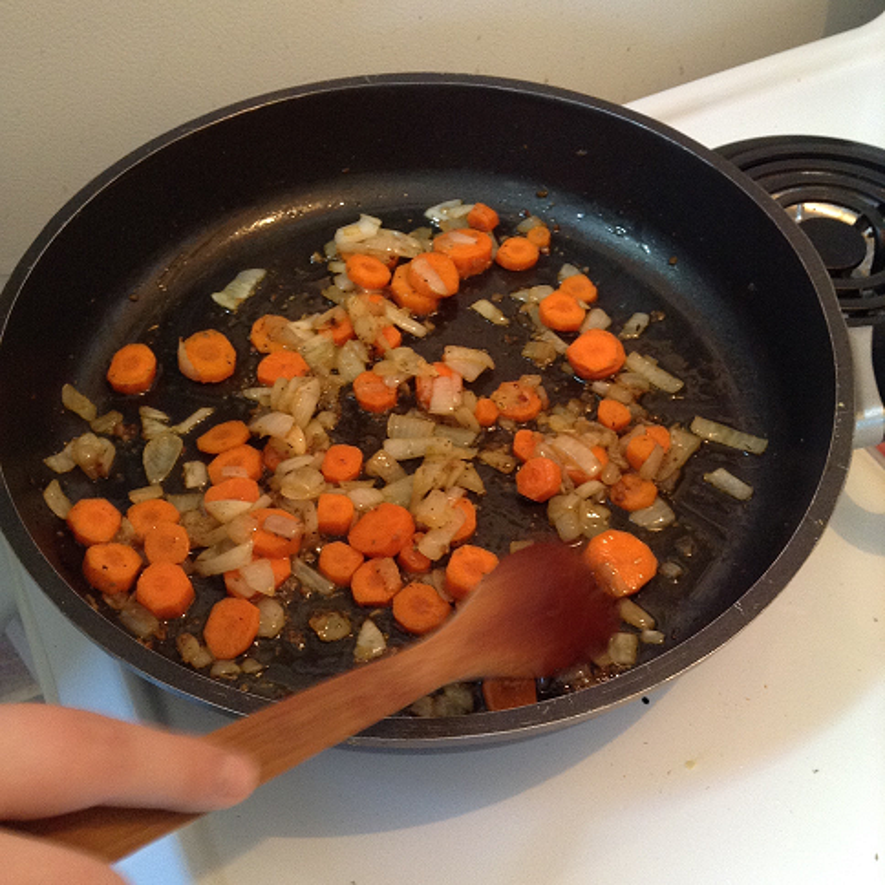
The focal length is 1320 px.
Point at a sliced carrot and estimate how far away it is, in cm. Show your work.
Pixel: (383, 531)
Opposite edges: (350, 543), (414, 520)
Size in the image = √((414 - 350)² + (543 - 520)²) = 68 px
Real size ≈ 2.5 cm
Distance from the camera = focal length · real size / size in the image = 1320 · 2.5 / 68 = 48.5 cm
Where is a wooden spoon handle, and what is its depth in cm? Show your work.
Pixel: (273, 743)
Opposite edges: (21, 831), (456, 655)
Size in the image = √((456 - 21)² + (831 - 655)²) = 469 px
Real size ≈ 12.8 cm
Distance from the camera = focal length · real size / size in the image = 1320 · 12.8 / 469 = 36.0 cm
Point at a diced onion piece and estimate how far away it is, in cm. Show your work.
Pixel: (728, 436)
Opposite edges: (692, 423), (765, 448)
Size in the image = √((765 - 692)² + (448 - 423)²) = 77 px
Real size ≈ 3.0 cm
Distance from the camera = focal length · real size / size in the image = 1320 · 3.0 / 77 = 51.4 cm
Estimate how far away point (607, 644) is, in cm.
44.7
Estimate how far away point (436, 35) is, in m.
0.579
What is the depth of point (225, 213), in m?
0.563
